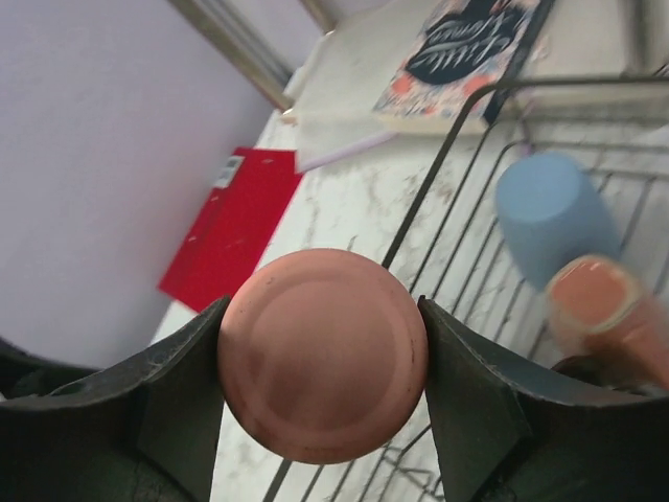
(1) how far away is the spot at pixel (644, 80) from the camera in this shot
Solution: Close to 26.0 centimeters.
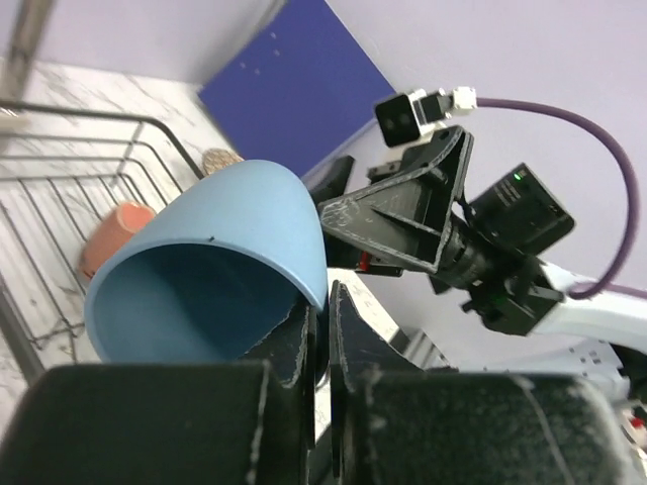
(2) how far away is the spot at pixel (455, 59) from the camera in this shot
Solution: Close to 72.5 centimeters.
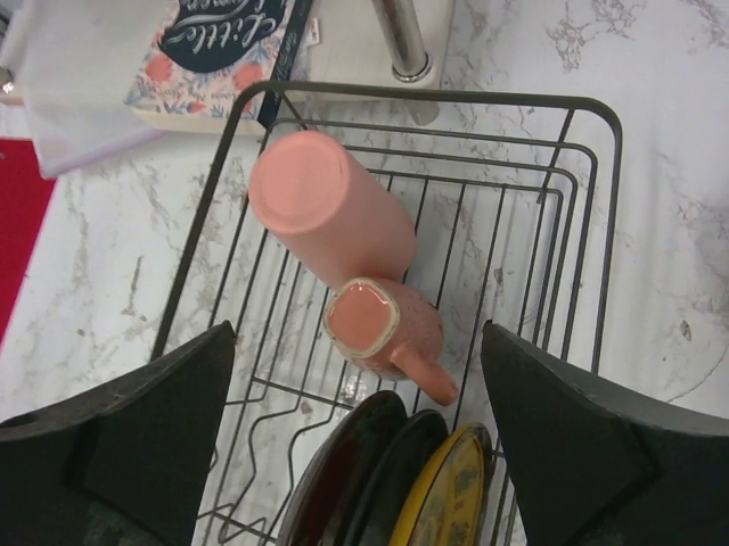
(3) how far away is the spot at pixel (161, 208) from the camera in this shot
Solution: Close to 46.3 centimeters.
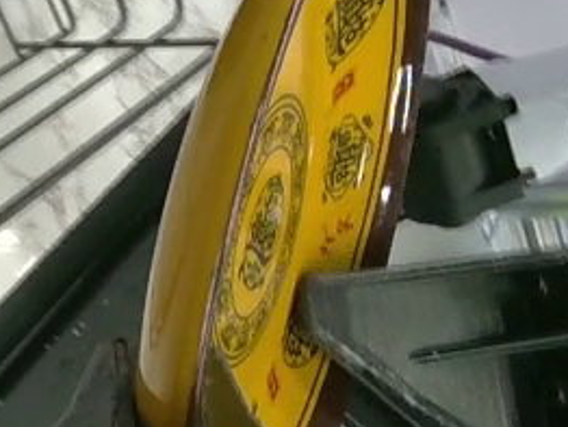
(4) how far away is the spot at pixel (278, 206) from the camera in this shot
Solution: Close to 18.7 centimeters.
